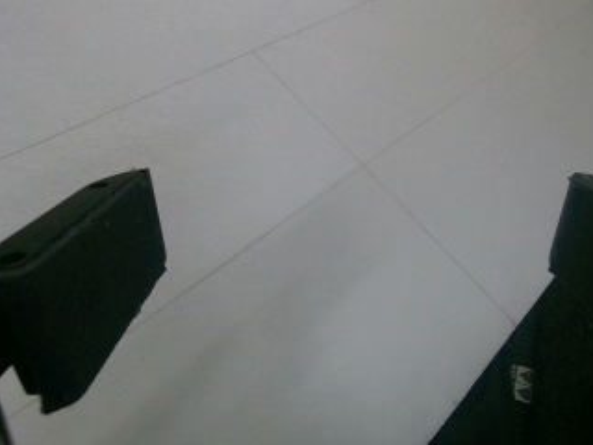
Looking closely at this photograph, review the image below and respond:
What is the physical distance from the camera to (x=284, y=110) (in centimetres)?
21.4

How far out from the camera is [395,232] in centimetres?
19.3

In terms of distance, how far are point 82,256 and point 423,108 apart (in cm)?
21.0

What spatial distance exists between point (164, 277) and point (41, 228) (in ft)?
0.330

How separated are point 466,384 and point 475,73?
0.637 feet

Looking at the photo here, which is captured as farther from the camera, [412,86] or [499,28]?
[499,28]

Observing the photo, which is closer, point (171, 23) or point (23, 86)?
point (23, 86)

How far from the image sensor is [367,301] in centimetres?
17.5

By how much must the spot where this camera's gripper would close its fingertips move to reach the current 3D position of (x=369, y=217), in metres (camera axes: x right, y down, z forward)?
(0.022, 0.002, 0.087)

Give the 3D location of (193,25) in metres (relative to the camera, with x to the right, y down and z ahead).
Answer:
(-0.057, -0.111, 0.231)

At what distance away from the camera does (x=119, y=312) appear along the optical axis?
79 millimetres

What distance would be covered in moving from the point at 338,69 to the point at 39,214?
0.546ft

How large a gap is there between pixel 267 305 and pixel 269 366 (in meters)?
0.024

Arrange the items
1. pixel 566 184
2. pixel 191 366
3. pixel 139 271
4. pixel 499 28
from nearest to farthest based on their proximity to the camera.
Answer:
pixel 139 271 < pixel 191 366 < pixel 566 184 < pixel 499 28

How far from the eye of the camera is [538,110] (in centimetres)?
24.9

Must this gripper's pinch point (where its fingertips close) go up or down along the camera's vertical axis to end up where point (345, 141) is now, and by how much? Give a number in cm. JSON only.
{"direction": "up", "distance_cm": 3.8}

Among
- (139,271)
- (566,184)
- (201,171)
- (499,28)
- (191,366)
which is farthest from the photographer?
(499,28)

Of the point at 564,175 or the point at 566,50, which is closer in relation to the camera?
the point at 564,175

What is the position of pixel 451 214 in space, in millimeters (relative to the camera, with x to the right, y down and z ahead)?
(80, -4, 202)

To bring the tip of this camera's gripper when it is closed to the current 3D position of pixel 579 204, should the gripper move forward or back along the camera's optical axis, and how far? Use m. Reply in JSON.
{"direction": "back", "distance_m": 0.031}

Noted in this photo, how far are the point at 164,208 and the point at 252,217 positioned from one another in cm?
3.8

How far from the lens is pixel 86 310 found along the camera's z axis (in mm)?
70

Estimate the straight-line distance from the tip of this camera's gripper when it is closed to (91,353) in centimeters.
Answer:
6.6

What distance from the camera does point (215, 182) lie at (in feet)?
0.621

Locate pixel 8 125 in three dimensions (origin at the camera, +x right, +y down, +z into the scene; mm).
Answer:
(-125, -42, 185)

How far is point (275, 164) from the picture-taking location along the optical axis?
199 mm

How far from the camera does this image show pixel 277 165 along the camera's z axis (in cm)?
19.9
